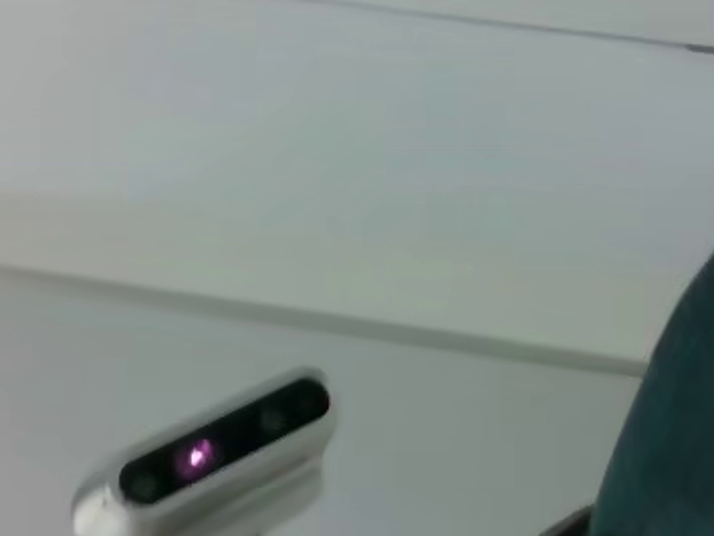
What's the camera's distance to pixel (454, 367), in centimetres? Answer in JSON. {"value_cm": 118}
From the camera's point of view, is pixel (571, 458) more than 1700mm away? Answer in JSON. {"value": false}
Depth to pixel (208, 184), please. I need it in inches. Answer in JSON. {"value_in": 34}
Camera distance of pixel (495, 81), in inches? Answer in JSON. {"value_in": 26}
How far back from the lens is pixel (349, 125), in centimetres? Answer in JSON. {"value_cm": 74}
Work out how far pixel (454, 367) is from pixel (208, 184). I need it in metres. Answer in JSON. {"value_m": 0.41}
